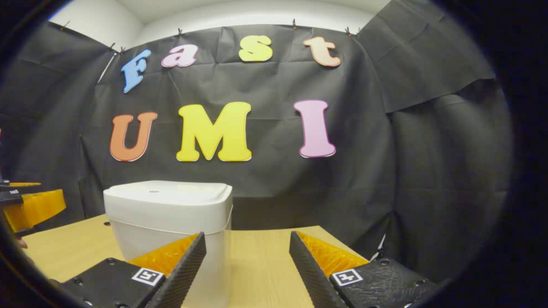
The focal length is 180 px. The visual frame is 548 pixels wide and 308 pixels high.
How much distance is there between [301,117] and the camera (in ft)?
2.52

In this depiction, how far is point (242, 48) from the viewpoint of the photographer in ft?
2.68

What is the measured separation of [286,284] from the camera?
32.3cm

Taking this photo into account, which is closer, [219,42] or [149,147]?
[149,147]

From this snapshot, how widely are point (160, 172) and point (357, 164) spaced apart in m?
0.93

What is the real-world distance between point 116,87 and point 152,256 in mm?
1243

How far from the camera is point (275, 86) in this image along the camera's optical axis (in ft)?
2.64

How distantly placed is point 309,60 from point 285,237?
38.55 inches

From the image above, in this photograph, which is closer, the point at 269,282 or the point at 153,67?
the point at 269,282

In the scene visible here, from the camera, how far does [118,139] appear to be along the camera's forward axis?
650mm

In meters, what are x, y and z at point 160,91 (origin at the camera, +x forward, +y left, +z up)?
(0.739, 0.597, 0.395)

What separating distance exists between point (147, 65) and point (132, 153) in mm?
660

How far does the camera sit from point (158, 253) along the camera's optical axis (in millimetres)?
84

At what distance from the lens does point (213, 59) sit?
804 mm

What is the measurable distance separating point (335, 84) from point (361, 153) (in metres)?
0.40

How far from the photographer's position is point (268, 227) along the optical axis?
0.71 metres

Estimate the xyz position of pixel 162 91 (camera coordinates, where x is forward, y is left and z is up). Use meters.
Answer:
(0.741, 0.586, 0.393)

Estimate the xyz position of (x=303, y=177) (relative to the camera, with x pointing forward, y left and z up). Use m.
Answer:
(0.737, -0.128, -0.113)

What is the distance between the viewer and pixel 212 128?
0.74 meters

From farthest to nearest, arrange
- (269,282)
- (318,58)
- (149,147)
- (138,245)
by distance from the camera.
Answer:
(318,58), (149,147), (269,282), (138,245)

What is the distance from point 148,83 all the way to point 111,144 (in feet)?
1.47

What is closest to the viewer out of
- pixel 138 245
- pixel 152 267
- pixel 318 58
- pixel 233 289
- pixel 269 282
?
pixel 152 267

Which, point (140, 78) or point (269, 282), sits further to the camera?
point (140, 78)
